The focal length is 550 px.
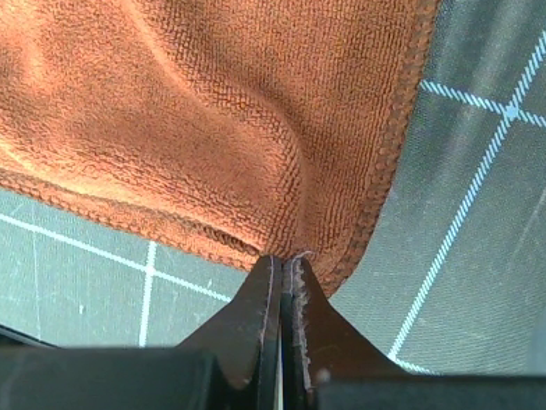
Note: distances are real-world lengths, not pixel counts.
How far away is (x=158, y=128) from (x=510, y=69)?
105mm

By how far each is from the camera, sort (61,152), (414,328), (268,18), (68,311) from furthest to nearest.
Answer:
1. (68,311)
2. (414,328)
3. (61,152)
4. (268,18)

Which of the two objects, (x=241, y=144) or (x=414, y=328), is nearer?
(x=241, y=144)

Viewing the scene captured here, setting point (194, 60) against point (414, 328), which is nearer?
point (194, 60)

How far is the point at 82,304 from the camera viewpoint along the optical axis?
25.2 cm

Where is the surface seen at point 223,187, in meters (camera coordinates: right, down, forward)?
(-0.015, -0.005, 0.164)

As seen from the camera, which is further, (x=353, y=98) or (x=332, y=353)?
(x=353, y=98)

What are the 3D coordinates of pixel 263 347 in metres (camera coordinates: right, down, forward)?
(-0.001, 0.022, 0.085)

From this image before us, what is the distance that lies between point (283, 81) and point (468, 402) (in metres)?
0.134

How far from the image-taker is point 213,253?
18.9cm

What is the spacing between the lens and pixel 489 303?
0.617 ft

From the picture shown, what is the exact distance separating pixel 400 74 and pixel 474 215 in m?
0.055

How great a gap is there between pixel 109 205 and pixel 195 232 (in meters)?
0.035

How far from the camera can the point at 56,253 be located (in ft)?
0.789

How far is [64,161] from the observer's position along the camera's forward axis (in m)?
0.179

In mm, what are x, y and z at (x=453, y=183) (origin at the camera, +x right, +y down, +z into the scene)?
(57, -7, 170)

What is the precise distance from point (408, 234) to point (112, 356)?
160 mm

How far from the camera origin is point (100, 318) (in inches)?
9.97

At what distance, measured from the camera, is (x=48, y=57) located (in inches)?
7.01

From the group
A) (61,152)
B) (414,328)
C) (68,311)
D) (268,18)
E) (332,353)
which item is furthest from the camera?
(68,311)

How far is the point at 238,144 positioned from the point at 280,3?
0.136 ft

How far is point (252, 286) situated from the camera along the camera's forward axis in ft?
0.383

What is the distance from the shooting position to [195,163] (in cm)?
16.7
